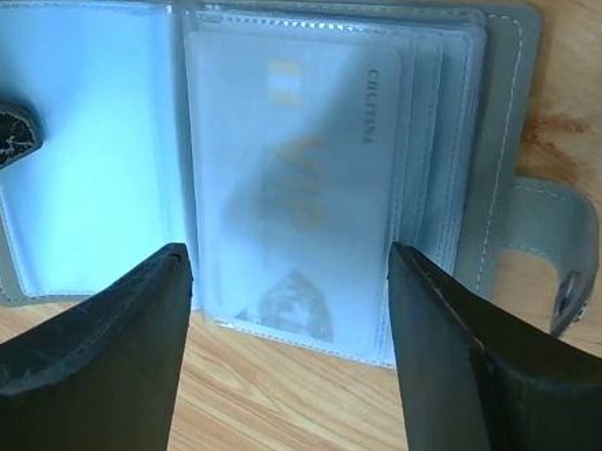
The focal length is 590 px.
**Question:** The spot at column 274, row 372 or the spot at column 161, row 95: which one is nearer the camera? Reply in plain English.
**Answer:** Between the spot at column 274, row 372 and the spot at column 161, row 95, the one closer to the camera is the spot at column 161, row 95.

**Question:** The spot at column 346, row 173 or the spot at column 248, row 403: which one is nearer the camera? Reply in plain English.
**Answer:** Between the spot at column 346, row 173 and the spot at column 248, row 403, the one closer to the camera is the spot at column 346, row 173.

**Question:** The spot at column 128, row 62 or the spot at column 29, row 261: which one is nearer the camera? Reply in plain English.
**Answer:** Between the spot at column 128, row 62 and the spot at column 29, row 261, the one closer to the camera is the spot at column 128, row 62.

